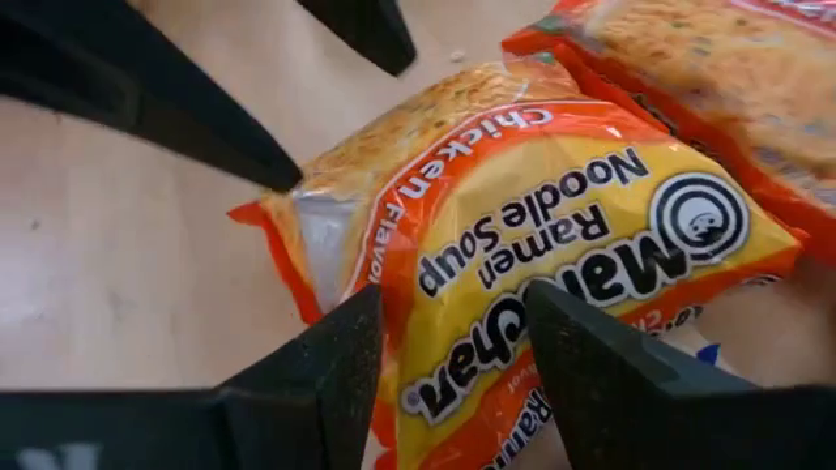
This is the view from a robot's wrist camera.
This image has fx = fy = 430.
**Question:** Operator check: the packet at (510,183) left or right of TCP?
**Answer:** Right for the packet at (510,183).

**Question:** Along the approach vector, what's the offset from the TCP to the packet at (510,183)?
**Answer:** Around 0.5 cm forward.

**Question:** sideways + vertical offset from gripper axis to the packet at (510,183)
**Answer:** Shift 1.2 cm right and 3.1 cm up.

